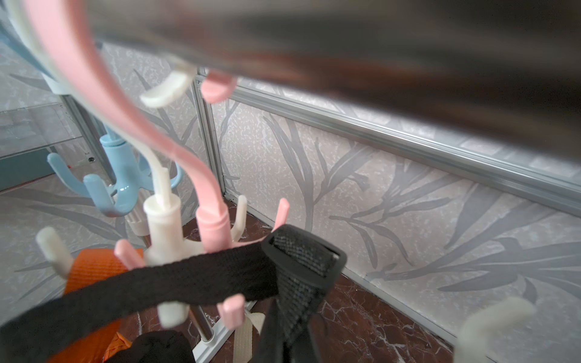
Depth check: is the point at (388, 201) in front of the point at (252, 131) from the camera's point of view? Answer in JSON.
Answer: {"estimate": true}
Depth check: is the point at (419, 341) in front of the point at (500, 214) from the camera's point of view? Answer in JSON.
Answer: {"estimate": false}
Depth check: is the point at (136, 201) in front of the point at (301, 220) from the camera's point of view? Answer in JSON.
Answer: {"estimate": true}
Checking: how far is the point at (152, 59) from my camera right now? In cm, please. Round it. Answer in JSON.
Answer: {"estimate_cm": 49}
